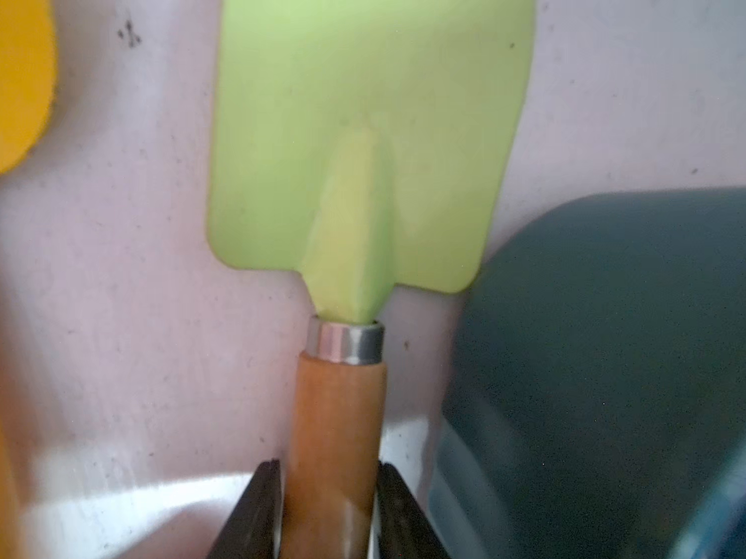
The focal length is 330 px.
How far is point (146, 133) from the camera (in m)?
0.071
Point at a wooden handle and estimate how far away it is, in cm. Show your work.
Location: (340, 392)
Edge pixels: (286, 473), (374, 484)
Size in pixels = √((374 − 286)² + (484 − 473)²) = 89 px
Real size ≈ 2.1 cm
Distance = focal length × real size ÷ size in pixels = 330 × 2.1 ÷ 89 = 7.8 cm
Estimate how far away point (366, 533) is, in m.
0.080
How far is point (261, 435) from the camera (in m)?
0.098
